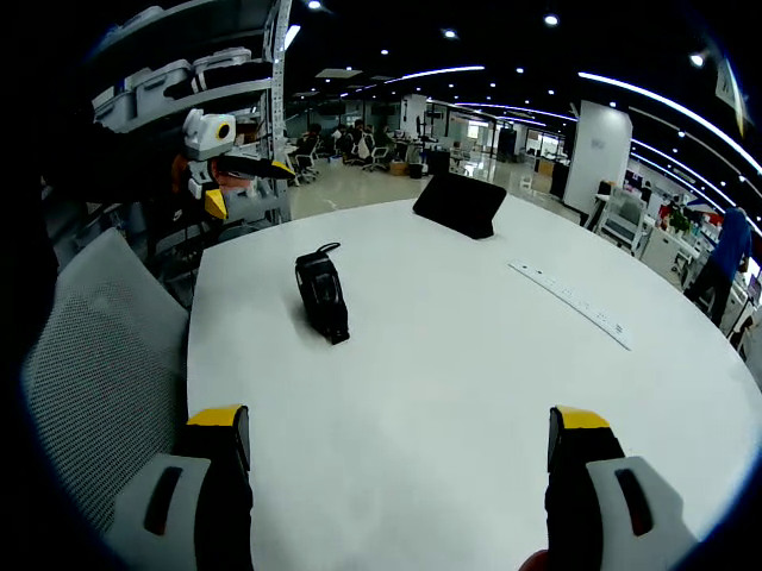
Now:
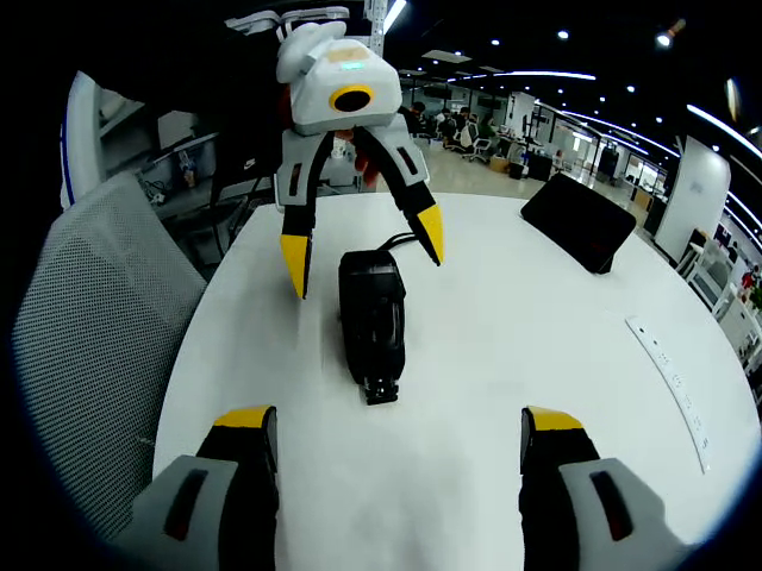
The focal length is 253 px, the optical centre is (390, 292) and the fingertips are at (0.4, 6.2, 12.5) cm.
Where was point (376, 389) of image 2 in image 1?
[335, 331]
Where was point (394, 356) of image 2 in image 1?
[341, 308]
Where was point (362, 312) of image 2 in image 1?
[317, 286]
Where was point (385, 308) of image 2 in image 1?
[328, 279]
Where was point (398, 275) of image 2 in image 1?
[331, 262]
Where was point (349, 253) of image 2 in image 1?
[300, 257]
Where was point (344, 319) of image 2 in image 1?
[304, 297]
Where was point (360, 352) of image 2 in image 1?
[320, 313]
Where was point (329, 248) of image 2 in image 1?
[273, 267]
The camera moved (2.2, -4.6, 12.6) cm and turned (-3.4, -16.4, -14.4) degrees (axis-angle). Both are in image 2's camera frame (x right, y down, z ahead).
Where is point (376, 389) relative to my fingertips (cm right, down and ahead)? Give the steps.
Same point in image 1: (335, 331)
Lens distortion: small
With the camera's turn undone = (335, 331) rotated by (3.4, 16.4, 14.4) degrees = (402, 310)
Shift in y = 310 - 389 = -79 px
Pixels from centre = 310 - 292 = 18 px
Depth = (focal length × move down - pixels from centre × move ahead) / shift = (253 × (-4.6) - 18 × 12.6) / (-79) = (-1163.8 - 226.8) / (-79) = -1390.6 / (-79) = 17.6 cm
Right of the camera ≈ -1.1 cm
Down from the camera ≈ 7.1 cm
Offset = (right, down, depth) - fingertips = (-1.1, 7.1, 17.6) - (0.4, 6.2, 12.5) = (-1.5, 0.9, 5.1) cm
Would closing now pinch that exact spot? no
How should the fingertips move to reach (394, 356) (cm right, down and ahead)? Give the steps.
Same point in image 1: (341, 308)
Lens distortion: small
With the camera's turn undone = (341, 308) rotated by (3.4, 16.4, 14.4) degrees = (413, 289)
Shift in y = 289 - 356 = -67 px
Pixels from centre = 289 - 292 = -3 px
Depth = (focal length × move down - pixels from centre × move ahead) / shift = (253 × (-4.6) - (-3) × 12.6) / (-67) = (-1163.8 - (-37.8)) / (-67) = -1126 / (-67) = 16.8 cm
Right of the camera = (x - centre x) × depth / focal length = (394 - 390) × 16.8 / 253 = 0.3 cm
Down from the camera = (y - centre y) × depth / focal length = (356 - 292) × 16.8 / 253 = 4.2 cm
Offset = (right, down, depth) - fingertips = (0.3, 4.2, 16.8) - (0.4, 6.2, 12.5) = (-0.1, -2.0, 4.3) cm
Would closing now pinch that exact spot? no
